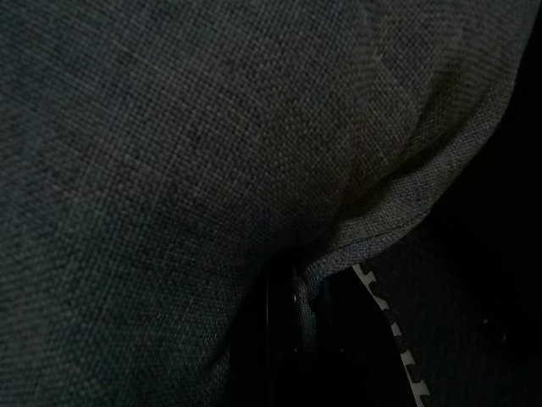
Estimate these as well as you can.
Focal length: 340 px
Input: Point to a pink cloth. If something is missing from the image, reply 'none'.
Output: none
